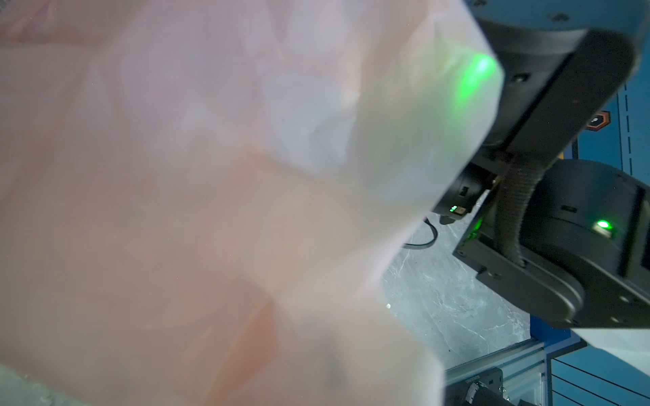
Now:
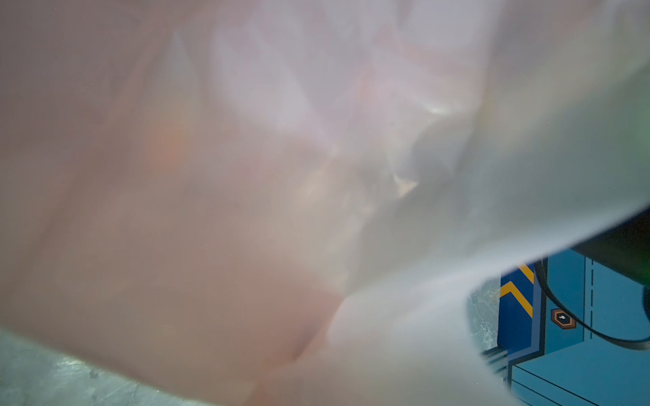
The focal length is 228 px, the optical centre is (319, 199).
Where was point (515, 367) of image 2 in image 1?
[554, 361]
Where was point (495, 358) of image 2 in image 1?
[530, 351]
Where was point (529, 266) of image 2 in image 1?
hidden
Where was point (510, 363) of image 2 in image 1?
[549, 357]
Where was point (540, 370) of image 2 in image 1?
[583, 363]
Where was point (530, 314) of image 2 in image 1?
hidden
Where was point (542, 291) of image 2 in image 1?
hidden
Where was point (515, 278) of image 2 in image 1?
hidden
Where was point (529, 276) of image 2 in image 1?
hidden
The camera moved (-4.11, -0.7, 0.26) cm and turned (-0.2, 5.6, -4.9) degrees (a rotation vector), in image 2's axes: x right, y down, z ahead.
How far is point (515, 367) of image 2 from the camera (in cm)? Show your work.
Same point in image 1: (554, 361)
Lens distortion: small, but non-square pixels can throw off triangulation
Estimated depth ≈ 65.7 cm
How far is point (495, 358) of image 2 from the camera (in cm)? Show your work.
Same point in image 1: (530, 351)
Lens distortion: small, but non-square pixels can throw off triangulation
Estimated depth ≈ 63.6 cm
